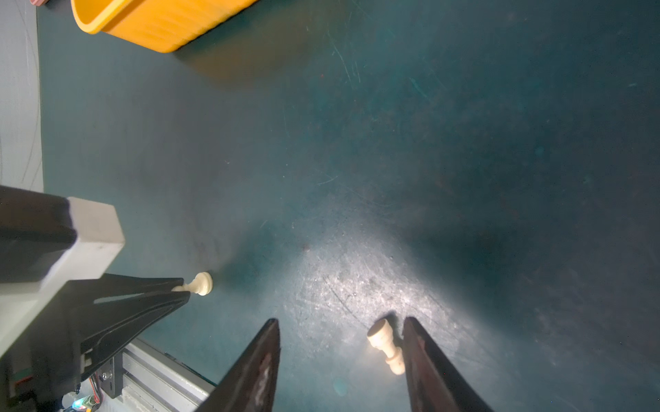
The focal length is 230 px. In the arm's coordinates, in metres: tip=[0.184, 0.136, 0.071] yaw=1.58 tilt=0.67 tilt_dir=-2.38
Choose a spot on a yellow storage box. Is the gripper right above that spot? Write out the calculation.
Yellow storage box: pixel (159, 24)
Going straight down, the gripper lands at: (382, 286)
Error right in the image ≈ -0.191 m
Error up in the image ≈ 0.199 m
Image right, in the arm's axes = (cos(yaw), sin(yaw)) = (cos(1.58), sin(1.58)) = (-0.009, 1.000)
Image up, in the arm's axes = (-sin(yaw), cos(yaw)) = (-1.000, -0.009)
Move = error right × image right + error up × image up = -0.191 × (-0.009, 1.000) + 0.199 × (-1.000, -0.009) = (-0.197, -0.193) m
Target = tip + move = (0.184, 0.136) + (-0.197, -0.193) = (-0.013, -0.057) m
Length of the move = √((-0.197)² + (-0.193)²) = 0.276 m
Lined up (within 0.02 m)? 0.276 ≥ 0.02, so no
